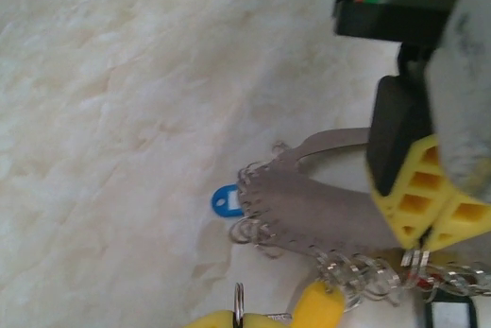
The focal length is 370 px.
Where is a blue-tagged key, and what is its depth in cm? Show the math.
Location: (226, 204)
Edge pixels: (222, 187), (229, 217)
Size in pixels = √((229 - 222)² + (217 - 187)²) = 31 px
Physical size ≈ 2.1 cm
Distance = focal length · physical size / size in pixels = 370 · 2.1 / 31 = 25.1 cm
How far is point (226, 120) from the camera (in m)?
0.275
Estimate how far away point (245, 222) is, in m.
0.231
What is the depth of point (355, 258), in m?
0.185
